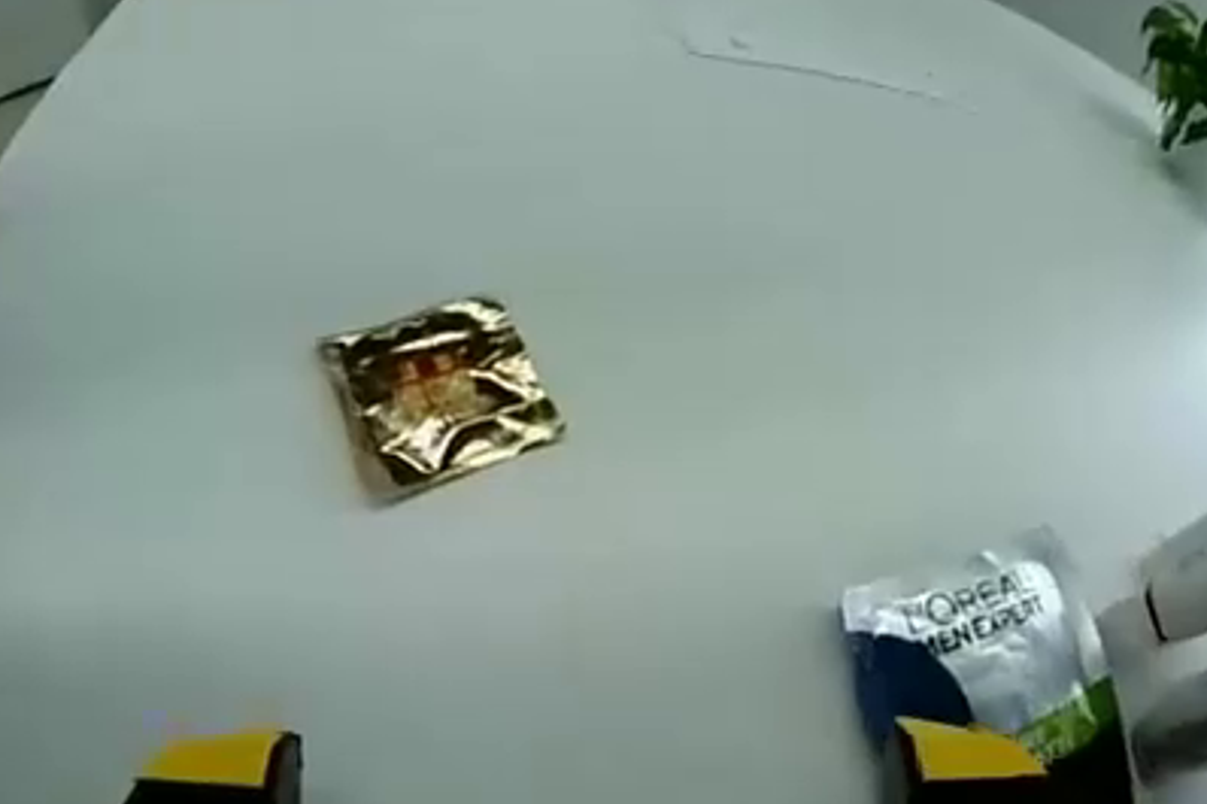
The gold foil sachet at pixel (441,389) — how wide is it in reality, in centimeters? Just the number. 6.0
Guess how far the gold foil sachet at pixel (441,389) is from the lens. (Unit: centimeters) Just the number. 19.4
